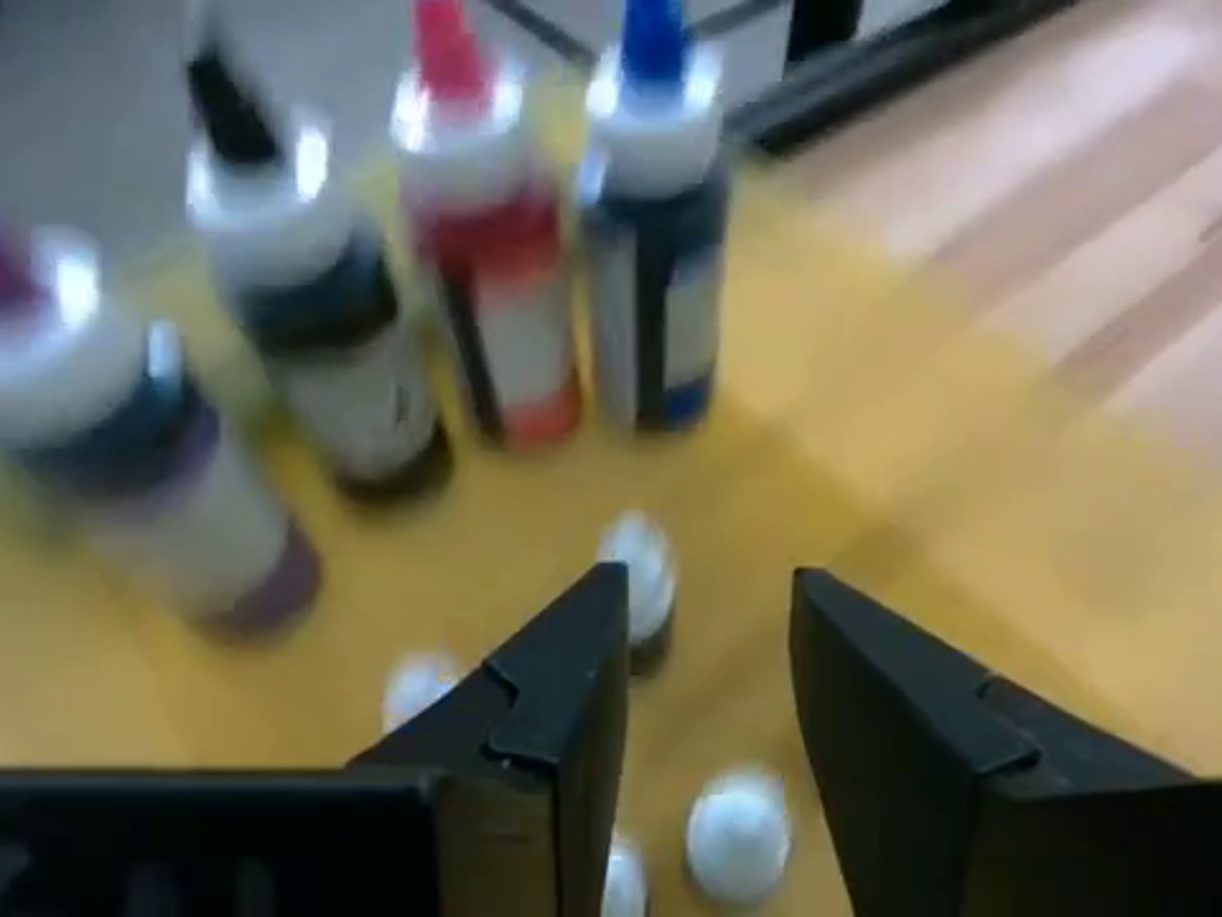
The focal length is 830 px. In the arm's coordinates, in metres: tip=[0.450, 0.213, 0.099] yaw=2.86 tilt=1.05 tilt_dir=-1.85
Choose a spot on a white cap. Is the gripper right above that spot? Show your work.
White cap: pixel (739, 816)
Where the gripper would land: (694, 815)
Gap right in the image ≈ 0.005 m
Gap up in the image ≈ -0.013 m
Image right, in the arm's axes = (cos(yaw), sin(yaw)) = (cos(2.86), sin(2.86)) = (-0.961, 0.278)
Image up, in the arm's axes = (-sin(yaw), cos(yaw)) = (-0.278, -0.961)
Move = gap right * image right + gap up * image up = 0.005 * (-0.961, 0.278) + (-0.013) * (-0.278, -0.961) = (-0.001, 0.014) m
Target = tip + move = (0.450, 0.213) + (-0.001, 0.014) = (0.449, 0.227) m
Length of the move = sqrt((-0.001)^2 + 0.014^2) = 0.014 m
Lined up (within 0.02 m)? 0.014 < 0.02, so yes
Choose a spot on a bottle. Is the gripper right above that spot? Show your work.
Bottle: pixel (474, 174)
Where the gripper would land: (694, 815)
Gap right in the image ≈ -0.045 m
Gap up in the image ≈ 0.089 m
Image right, in the arm's axes = (cos(yaw), sin(yaw)) = (cos(2.86), sin(2.86)) = (-0.961, 0.278)
Image up, in the arm's axes = (-sin(yaw), cos(yaw)) = (-0.278, -0.961)
Move = gap right * image right + gap up * image up = -0.045 * (-0.961, 0.278) + 0.089 * (-0.278, -0.961) = (0.019, -0.098) m
Target = tip + move = (0.450, 0.213) + (0.019, -0.098) = (0.469, 0.115) m
Length of the move = sqrt(0.019^2 + (-0.098)^2) = 0.100 m
Lined up (within 0.02 m)? 0.100 >= 0.02, so no
